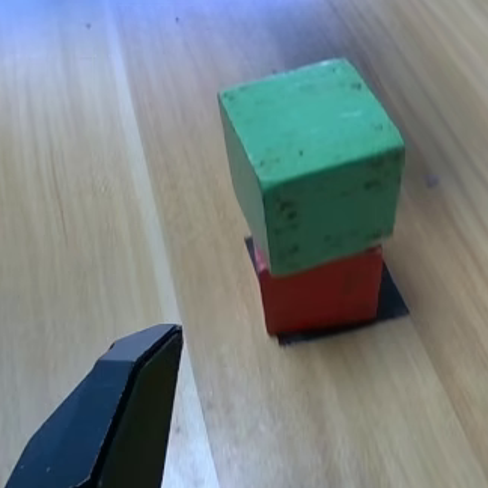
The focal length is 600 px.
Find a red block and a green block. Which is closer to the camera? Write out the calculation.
Red block: at (324, 294), depth ≈ 20.0 cm
Green block: at (312, 169), depth ≈ 14.8 cm
Compare the depths: 14.8 < 20.0
Closer: green block
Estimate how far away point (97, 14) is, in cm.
34.0
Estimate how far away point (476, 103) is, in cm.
28.1
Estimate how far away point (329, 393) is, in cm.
20.2
